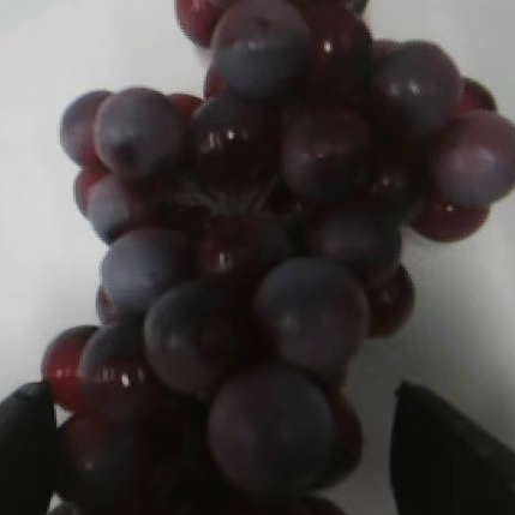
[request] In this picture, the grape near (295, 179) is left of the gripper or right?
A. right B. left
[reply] A. right
